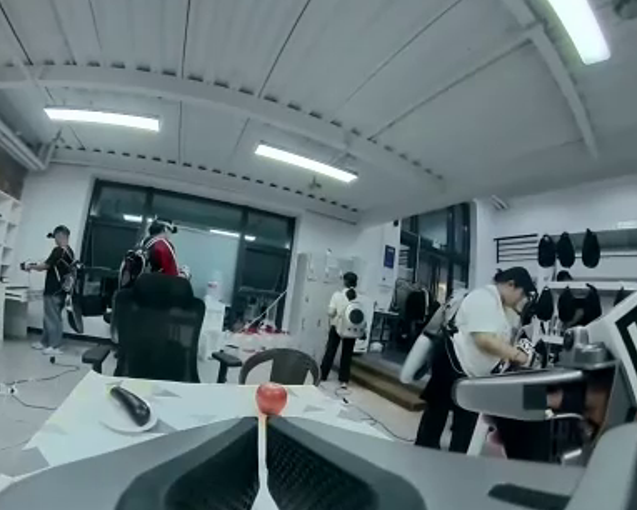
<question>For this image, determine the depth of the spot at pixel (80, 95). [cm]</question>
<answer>173.9 cm</answer>
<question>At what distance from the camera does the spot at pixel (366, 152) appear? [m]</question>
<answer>2.854 m</answer>
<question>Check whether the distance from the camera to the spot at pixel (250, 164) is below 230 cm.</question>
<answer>No</answer>
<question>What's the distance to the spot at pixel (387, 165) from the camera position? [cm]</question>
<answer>301.5 cm</answer>
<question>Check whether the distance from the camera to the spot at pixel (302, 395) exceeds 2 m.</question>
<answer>No</answer>
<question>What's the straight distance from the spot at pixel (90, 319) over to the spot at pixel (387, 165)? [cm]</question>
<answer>445.8 cm</answer>
